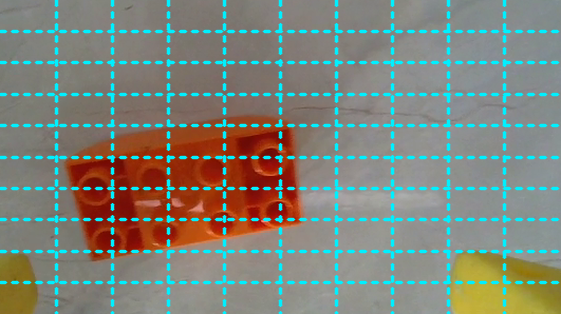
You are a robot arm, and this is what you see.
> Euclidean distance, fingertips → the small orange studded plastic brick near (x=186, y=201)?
Approx. 3.2 cm.
